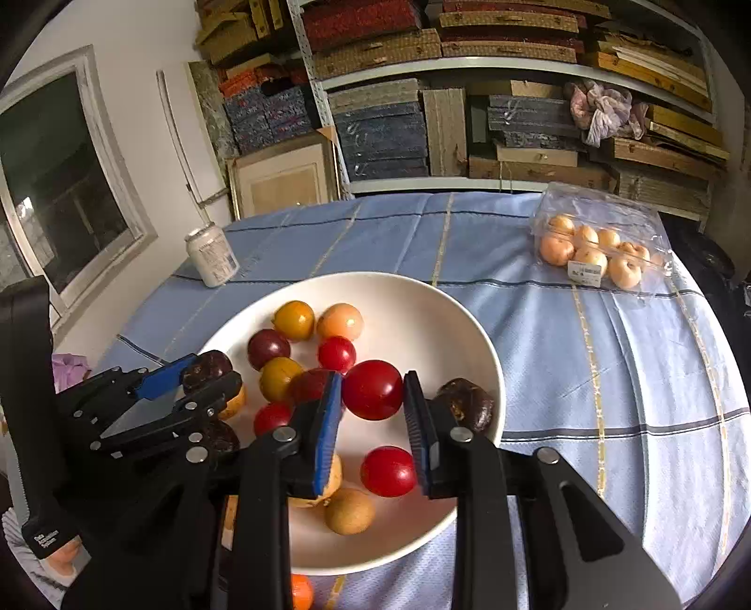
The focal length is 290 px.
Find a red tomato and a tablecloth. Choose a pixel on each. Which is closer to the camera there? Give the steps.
Red tomato: at (372, 390), depth ~ 11.2 cm
Tablecloth: at (610, 376), depth ~ 16.8 cm
Depths: 11.2 < 16.8
Closer: red tomato
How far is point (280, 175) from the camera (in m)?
1.211
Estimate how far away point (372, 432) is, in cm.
18.8
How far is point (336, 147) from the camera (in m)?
1.105
